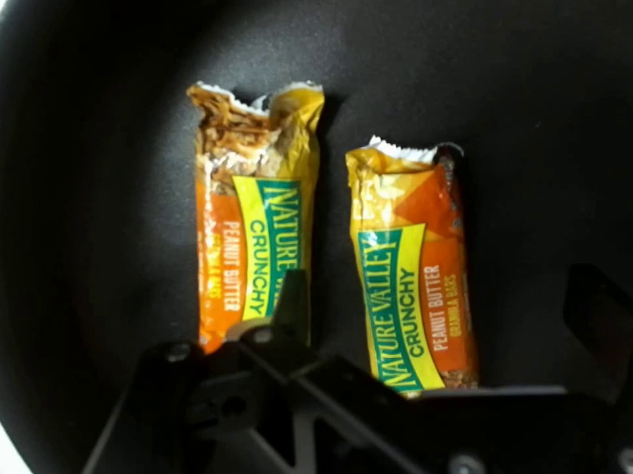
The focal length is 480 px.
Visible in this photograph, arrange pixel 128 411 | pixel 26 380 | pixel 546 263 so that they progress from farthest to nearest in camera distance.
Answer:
pixel 546 263
pixel 26 380
pixel 128 411

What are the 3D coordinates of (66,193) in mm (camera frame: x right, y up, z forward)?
(-85, 15, 171)

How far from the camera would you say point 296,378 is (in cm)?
9.3

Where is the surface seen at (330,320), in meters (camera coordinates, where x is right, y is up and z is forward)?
(0.006, -0.036, 0.209)

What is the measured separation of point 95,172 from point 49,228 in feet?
0.081

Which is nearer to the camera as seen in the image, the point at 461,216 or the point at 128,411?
the point at 128,411

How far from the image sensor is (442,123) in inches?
7.13

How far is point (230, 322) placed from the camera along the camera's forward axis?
18.1cm

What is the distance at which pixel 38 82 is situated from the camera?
141 mm

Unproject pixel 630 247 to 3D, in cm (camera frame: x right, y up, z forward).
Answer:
(12.6, -0.4, 18.5)

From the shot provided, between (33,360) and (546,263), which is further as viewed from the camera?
(546,263)

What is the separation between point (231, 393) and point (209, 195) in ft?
0.272

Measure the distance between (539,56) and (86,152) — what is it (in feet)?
0.538

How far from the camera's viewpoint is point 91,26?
0.466 ft

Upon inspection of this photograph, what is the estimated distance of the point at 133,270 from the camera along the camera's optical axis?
0.197m

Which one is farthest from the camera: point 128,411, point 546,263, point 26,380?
point 546,263

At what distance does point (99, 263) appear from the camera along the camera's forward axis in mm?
190

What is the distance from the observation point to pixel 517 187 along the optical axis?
0.185 meters

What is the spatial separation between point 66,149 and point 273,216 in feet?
0.231

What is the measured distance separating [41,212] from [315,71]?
106mm

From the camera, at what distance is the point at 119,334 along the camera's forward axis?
0.651 feet

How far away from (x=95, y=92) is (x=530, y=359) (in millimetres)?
196

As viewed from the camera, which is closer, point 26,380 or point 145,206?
point 26,380
